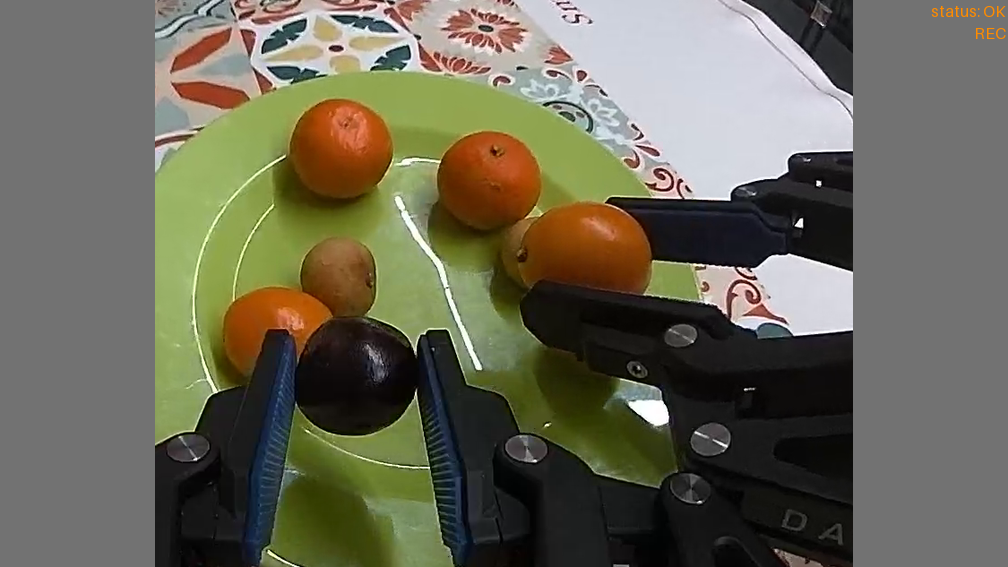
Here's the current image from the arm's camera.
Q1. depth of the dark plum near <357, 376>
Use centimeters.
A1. Approx. 11.2 centimeters

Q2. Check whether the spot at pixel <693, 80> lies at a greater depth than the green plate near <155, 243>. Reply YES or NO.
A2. YES

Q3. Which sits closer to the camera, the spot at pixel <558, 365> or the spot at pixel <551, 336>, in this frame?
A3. The spot at pixel <551, 336>

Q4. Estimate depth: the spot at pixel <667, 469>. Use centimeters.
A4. Approx. 17.1 centimeters

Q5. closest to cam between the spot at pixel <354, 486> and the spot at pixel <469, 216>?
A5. The spot at pixel <354, 486>

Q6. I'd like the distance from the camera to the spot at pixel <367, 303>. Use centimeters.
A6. Approx. 17.9 centimeters

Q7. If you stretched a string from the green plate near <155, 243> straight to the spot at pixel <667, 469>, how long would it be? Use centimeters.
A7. Approx. 19.3 centimeters

